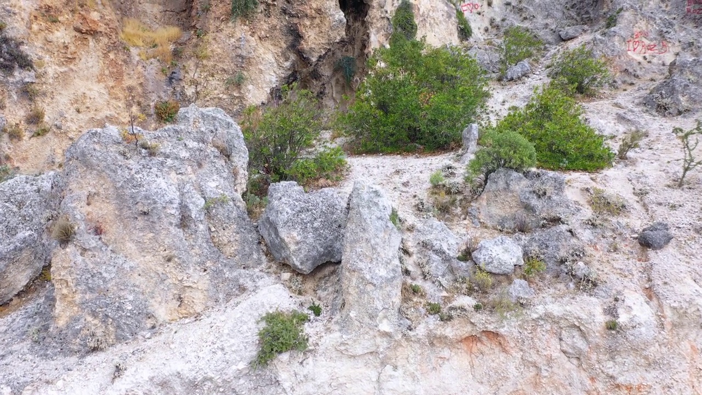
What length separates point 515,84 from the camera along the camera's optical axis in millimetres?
19406

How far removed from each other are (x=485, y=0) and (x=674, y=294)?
81.5ft

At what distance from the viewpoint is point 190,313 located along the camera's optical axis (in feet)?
20.4

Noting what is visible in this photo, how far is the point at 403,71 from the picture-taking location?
13.9 m

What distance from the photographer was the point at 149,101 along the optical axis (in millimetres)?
13227

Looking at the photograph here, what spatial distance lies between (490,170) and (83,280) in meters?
8.78

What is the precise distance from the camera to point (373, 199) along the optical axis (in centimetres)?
680

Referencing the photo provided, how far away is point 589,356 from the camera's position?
5930 mm

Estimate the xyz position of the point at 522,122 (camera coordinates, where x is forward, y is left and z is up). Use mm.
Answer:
(11781, -5816, 2559)

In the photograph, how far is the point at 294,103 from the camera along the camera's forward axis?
1066cm

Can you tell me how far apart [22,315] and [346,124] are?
10927 millimetres

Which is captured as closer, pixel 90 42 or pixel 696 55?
pixel 90 42

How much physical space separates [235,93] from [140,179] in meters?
9.71

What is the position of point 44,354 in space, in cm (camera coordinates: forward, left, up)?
(543, 479, -246)

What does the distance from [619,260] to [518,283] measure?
2210 mm

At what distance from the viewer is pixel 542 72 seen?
778 inches

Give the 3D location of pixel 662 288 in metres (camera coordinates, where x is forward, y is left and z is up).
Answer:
(6.35, -5.69, -1.66)

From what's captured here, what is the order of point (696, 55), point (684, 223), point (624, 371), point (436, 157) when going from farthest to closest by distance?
point (696, 55) → point (436, 157) → point (684, 223) → point (624, 371)

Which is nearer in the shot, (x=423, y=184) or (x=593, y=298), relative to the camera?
(x=593, y=298)

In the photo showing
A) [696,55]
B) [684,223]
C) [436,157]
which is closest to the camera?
[684,223]

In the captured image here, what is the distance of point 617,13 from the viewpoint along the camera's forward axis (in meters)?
20.3

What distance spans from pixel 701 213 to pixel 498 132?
4858mm

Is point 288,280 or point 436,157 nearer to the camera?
point 288,280
